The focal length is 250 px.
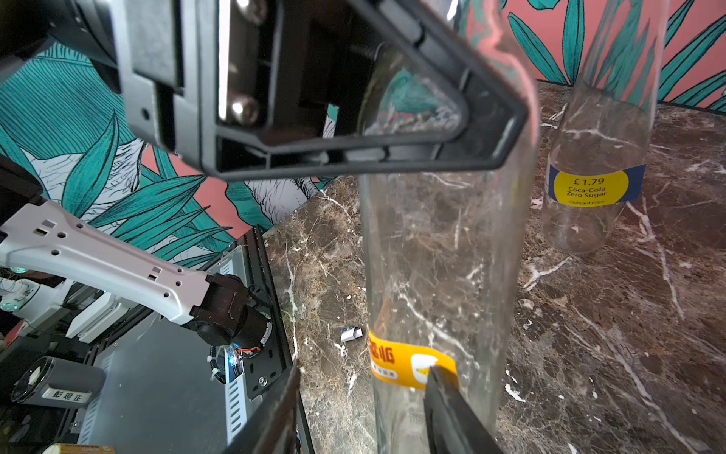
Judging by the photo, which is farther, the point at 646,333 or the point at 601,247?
the point at 601,247

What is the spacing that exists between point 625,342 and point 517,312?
0.098m

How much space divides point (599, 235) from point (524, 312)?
0.394 feet

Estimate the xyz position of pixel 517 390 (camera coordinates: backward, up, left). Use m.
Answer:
(-0.282, -0.162, -0.175)

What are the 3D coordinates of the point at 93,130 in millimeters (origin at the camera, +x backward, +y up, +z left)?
(-468, 177, 490)

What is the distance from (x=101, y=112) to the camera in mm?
459

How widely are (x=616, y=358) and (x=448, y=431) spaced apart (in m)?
0.322

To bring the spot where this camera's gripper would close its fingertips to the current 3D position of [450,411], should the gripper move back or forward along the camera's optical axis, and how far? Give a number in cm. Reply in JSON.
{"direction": "back", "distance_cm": 2.6}

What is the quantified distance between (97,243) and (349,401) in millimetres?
360

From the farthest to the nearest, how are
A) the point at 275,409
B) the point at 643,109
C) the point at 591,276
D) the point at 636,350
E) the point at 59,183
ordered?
the point at 59,183 > the point at 591,276 > the point at 636,350 > the point at 643,109 > the point at 275,409

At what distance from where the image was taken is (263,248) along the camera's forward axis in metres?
0.629

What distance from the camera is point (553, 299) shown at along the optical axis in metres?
0.316

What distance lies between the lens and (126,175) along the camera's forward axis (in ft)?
1.715

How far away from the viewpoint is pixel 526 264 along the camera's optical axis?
1.152ft

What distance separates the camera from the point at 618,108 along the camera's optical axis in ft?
0.673

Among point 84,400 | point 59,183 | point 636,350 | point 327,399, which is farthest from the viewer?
point 84,400

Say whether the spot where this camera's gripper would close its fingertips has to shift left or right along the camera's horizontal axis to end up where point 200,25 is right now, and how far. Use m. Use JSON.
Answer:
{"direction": "left", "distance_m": 0.042}

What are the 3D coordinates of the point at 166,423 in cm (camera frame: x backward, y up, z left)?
(-45.8, -31.9, 34.9)

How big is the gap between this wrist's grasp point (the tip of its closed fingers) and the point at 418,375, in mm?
26

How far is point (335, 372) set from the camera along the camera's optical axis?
1.248 ft

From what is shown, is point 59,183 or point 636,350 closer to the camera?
point 636,350

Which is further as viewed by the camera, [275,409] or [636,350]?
[636,350]

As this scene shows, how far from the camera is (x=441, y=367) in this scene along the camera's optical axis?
91mm

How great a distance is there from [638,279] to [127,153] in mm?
835

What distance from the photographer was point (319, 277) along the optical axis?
1.644 ft

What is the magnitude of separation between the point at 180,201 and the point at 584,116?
715 mm

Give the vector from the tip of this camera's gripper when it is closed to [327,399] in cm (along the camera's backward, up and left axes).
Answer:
(-26.9, -17.1, 4.7)
